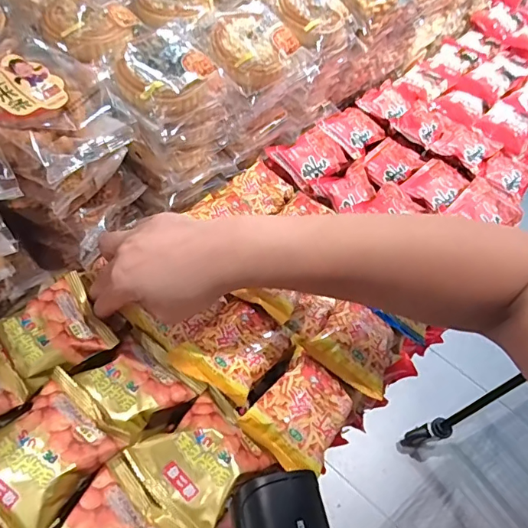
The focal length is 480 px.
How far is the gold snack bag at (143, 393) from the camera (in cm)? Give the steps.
Edge pixels: (121, 340), (179, 414)
Real size ≈ 7.6 cm
Apparent size = √((179 − 121)² + (414 − 340)²) = 94 px
Depth = focal length × real size ÷ apparent size = 480 × 7.6 ÷ 94 = 38.8 cm
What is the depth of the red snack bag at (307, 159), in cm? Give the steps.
Edge pixels: (286, 171), (335, 141)
Real size ≈ 7.2 cm
Apparent size = √((335 − 286)² + (171 − 141)²) = 57 px
Depth = focal length × real size ÷ apparent size = 480 × 7.2 ÷ 57 = 60.6 cm
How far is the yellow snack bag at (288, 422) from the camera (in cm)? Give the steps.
Edge pixels: (338, 380), (272, 454)
Real size ≈ 8.1 cm
Apparent size = √((338 − 272)² + (454 − 380)²) = 99 px
Depth = focal length × real size ÷ apparent size = 480 × 8.1 ÷ 99 = 39.3 cm
